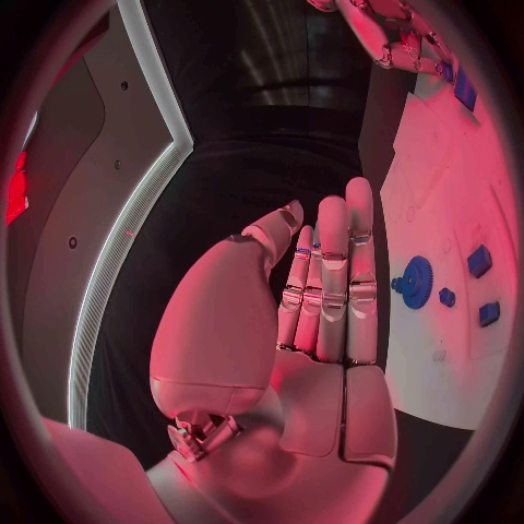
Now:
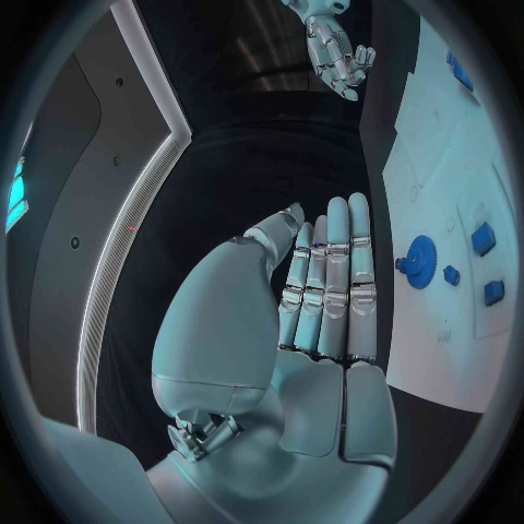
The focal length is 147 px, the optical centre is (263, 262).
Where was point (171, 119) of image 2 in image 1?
[174, 127]
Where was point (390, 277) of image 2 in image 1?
[386, 297]
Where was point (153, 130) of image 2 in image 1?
[155, 136]
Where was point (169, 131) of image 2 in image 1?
[171, 139]
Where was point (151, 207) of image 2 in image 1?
[150, 214]
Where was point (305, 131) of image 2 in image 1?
[304, 146]
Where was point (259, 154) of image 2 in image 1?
[259, 167]
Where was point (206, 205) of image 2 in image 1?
[205, 216]
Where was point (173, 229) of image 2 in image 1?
[171, 237]
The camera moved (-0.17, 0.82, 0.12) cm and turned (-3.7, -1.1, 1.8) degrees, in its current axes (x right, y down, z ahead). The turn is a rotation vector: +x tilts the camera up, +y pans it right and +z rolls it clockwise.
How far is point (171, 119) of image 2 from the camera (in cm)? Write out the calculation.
Match in image 1: (174, 127)
Lens distortion: too large to triangulate
Depth ≈ 127.5 cm
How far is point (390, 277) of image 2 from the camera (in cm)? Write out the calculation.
Match in image 1: (386, 297)
Lens distortion: too large to triangulate
Depth ≈ 22.8 cm
